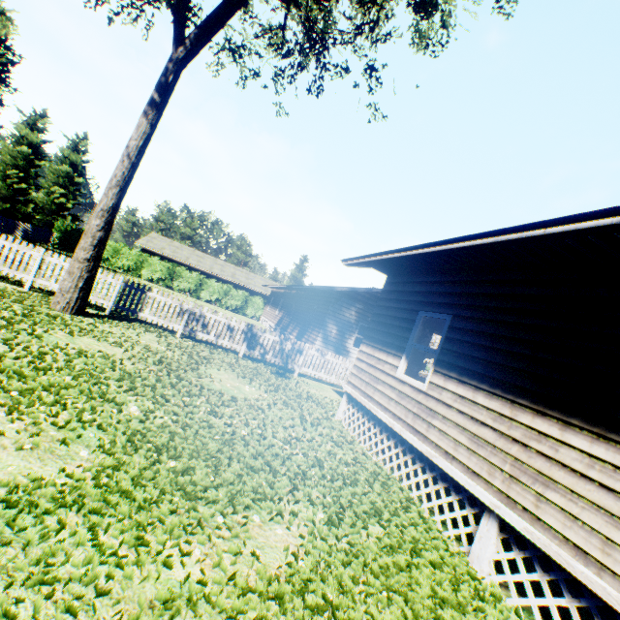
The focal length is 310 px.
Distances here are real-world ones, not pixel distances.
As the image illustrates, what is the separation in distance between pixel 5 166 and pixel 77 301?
26.7m

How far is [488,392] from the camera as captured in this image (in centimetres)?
488

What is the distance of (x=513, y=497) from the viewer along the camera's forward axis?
4.04 m

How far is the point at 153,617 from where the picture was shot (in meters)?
2.17

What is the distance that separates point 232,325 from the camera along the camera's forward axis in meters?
12.3

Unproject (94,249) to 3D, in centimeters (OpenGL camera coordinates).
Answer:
(-639, 179, -919)

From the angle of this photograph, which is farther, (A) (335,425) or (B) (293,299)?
(B) (293,299)

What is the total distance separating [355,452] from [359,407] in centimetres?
146

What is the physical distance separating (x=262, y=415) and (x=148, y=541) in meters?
4.18

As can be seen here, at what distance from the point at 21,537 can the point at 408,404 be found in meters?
5.87

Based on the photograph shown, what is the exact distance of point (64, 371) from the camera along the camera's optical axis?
520 centimetres

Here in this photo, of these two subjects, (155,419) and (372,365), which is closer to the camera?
(155,419)

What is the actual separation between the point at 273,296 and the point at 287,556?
3141cm

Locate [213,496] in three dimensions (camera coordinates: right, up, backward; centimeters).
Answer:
(-113, -219, -363)

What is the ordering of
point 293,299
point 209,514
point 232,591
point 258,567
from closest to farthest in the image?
point 232,591, point 258,567, point 209,514, point 293,299

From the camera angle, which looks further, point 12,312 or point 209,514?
point 12,312

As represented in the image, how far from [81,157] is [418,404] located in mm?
42416

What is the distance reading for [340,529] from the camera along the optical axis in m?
3.96

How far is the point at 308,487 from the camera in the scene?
4.47m

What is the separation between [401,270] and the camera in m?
8.01

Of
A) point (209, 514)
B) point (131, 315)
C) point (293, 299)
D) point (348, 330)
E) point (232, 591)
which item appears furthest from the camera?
point (293, 299)

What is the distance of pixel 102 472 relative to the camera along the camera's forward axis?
332 cm

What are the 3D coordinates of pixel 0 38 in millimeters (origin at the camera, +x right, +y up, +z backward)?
(-19470, 17093, -19500)
